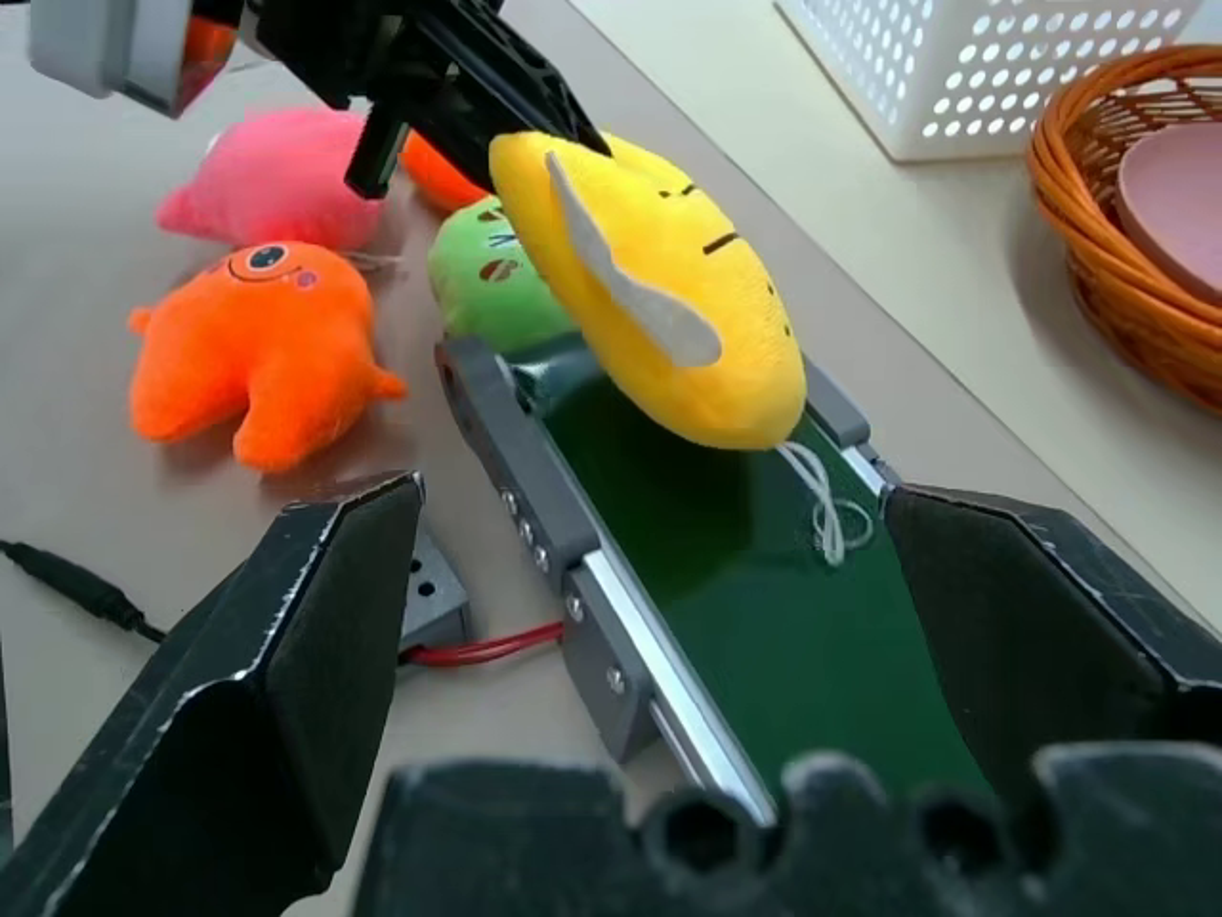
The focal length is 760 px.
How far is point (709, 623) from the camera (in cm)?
19.9
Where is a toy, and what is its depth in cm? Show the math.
Position in the image: (270, 329)
Opposite edges: (139, 431), (368, 298)
Size in pixels = sqrt((368 - 139)^2 + (431 - 298)^2) = 265 px
True size: about 9.6 cm
Distance from the camera = focal length * true size / size in pixels = 760 * 9.6 / 265 = 27.5 cm
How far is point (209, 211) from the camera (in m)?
0.322
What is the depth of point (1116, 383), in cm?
34.7
